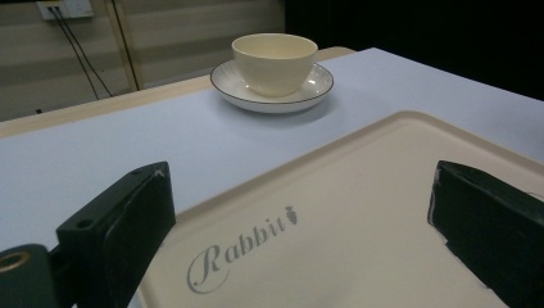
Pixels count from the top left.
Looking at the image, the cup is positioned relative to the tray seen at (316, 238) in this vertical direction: up.
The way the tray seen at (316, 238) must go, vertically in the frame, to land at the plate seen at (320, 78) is up.
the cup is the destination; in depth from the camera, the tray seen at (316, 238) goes farther
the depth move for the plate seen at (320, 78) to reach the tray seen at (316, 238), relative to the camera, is closer
